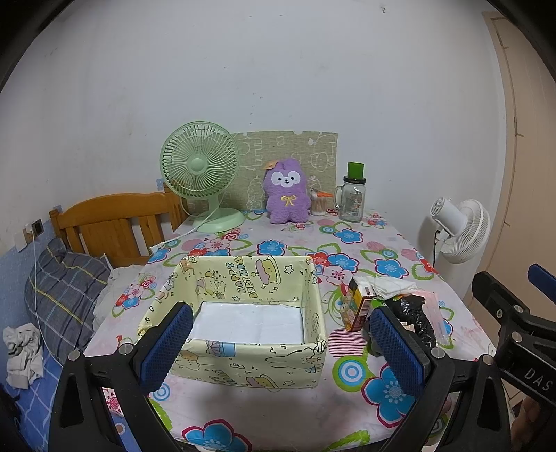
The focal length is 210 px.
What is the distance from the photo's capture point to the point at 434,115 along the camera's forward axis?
0.586 m

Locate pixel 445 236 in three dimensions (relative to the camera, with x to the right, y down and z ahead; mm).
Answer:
(665, -28, 671)

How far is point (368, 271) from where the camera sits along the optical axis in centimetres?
42.0

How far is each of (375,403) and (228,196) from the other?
2.426 feet

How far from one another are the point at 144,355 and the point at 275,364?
0.147m

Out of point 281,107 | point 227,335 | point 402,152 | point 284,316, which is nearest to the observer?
point 227,335

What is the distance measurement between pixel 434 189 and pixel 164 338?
1022mm

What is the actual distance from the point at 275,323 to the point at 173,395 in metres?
0.180

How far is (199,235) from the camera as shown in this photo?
0.595 meters

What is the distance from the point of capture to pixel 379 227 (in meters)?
0.618

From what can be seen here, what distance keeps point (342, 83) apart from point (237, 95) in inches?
14.21

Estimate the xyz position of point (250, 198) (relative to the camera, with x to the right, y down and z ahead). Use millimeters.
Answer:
(-109, -162, 760)

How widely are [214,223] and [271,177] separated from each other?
228 millimetres

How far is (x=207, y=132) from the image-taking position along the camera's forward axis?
0.458 metres

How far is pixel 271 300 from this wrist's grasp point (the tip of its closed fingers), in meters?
0.201

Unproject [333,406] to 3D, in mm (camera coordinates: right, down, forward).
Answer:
(61, 187, 188)

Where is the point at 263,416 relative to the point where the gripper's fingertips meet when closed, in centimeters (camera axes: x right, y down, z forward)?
(-1.8, 15.8, 5.0)

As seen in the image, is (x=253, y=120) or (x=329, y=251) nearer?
(x=329, y=251)

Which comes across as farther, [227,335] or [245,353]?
[227,335]

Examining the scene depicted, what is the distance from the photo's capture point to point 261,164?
2.310ft

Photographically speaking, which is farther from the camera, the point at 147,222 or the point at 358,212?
the point at 147,222

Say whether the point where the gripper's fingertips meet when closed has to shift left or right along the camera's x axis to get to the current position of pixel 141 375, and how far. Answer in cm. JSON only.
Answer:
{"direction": "left", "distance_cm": 5.0}

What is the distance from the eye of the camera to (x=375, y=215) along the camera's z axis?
708mm

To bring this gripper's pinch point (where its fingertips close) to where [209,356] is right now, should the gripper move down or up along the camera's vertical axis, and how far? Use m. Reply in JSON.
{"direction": "down", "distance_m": 0.072}

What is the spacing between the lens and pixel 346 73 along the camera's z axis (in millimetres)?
544

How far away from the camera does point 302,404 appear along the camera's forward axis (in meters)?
0.194

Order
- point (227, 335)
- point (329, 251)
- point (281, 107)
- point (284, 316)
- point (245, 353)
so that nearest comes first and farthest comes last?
1. point (245, 353)
2. point (227, 335)
3. point (284, 316)
4. point (329, 251)
5. point (281, 107)
